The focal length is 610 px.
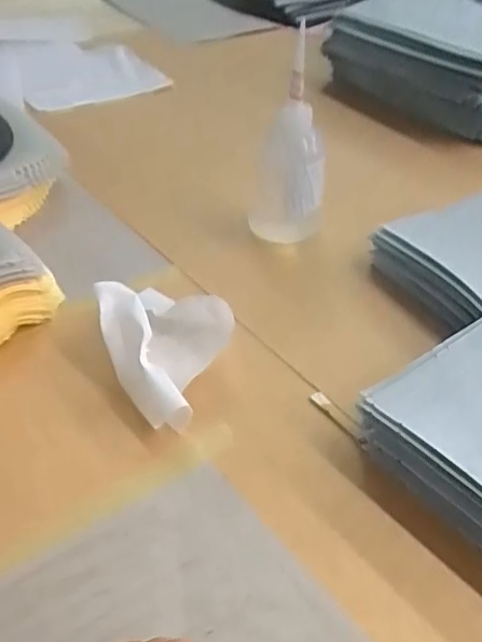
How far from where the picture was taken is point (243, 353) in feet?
1.476

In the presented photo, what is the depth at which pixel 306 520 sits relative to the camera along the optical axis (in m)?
0.344

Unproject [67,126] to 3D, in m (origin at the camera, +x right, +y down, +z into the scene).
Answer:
(-0.223, -0.249, 0.801)

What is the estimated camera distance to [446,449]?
1.099 ft

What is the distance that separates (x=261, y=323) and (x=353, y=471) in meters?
0.208

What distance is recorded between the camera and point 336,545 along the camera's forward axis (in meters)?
0.333

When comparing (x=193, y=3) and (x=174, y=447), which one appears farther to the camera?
(x=193, y=3)

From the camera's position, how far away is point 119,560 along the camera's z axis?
1.036ft

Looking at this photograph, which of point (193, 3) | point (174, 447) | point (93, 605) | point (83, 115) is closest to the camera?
point (93, 605)

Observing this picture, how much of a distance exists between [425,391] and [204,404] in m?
0.140

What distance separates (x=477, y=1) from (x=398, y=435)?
785 mm

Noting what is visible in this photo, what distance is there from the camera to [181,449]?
1.236 feet

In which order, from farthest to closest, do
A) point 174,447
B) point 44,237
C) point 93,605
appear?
point 44,237 > point 174,447 > point 93,605

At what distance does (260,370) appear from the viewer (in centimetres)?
43.8

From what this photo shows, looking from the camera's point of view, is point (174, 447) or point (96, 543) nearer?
point (96, 543)

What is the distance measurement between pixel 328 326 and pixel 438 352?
0.149 metres

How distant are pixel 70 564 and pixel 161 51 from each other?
91.9 centimetres

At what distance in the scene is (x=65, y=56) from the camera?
91.6 cm

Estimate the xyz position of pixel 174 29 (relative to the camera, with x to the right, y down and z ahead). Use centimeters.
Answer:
(-11.5, -50.0, 107.8)

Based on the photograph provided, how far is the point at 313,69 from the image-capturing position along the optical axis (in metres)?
0.868

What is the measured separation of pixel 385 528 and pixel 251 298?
262mm

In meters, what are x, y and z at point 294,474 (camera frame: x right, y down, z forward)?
(0.033, 0.094, 0.370)

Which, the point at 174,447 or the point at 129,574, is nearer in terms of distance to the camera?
the point at 129,574
